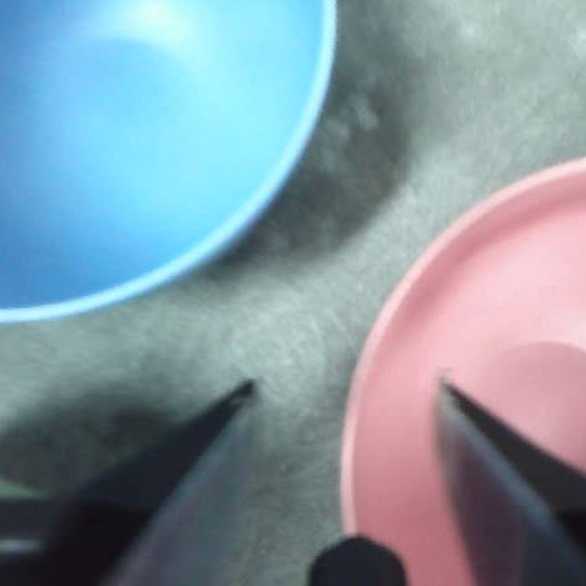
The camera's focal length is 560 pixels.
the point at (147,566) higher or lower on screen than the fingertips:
lower
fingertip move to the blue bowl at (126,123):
left by 76 mm, then up by 54 mm, then forward by 86 mm
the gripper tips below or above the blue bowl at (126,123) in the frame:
below
